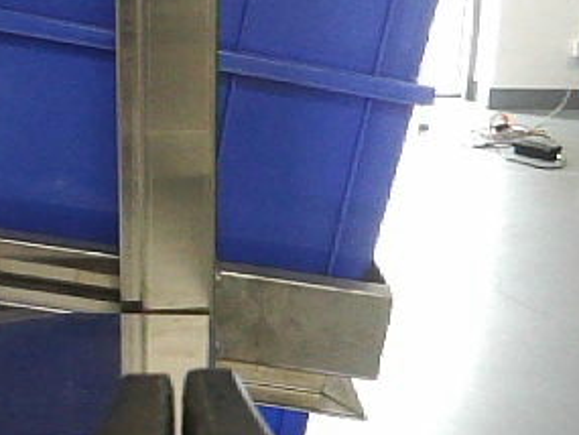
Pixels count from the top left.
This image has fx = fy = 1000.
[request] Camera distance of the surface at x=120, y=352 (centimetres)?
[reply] 60.2 centimetres from the camera.
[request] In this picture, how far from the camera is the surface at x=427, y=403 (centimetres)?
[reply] 234.0 centimetres or so.
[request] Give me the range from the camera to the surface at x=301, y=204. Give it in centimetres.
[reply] Its depth is about 74.7 centimetres.
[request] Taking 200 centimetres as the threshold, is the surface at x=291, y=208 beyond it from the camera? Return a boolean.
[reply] False
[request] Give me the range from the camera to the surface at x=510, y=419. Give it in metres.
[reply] Roughly 2.288 metres from the viewpoint.
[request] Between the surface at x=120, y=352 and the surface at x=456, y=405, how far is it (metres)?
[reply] Looks like 1.829 metres.
